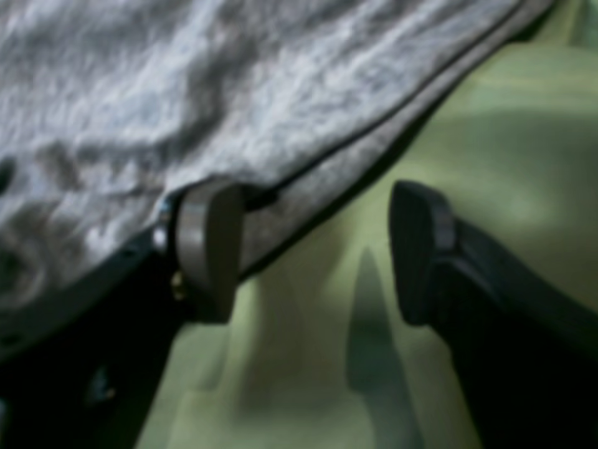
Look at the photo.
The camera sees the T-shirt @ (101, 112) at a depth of 5.7 inches.
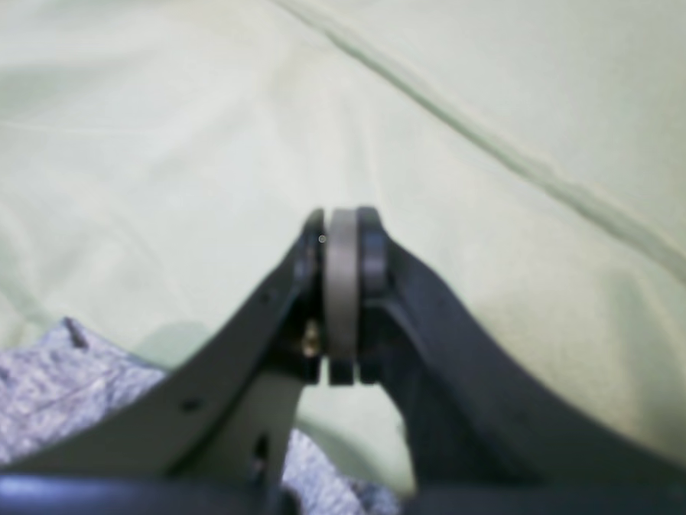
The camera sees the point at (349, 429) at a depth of 7.2 inches.
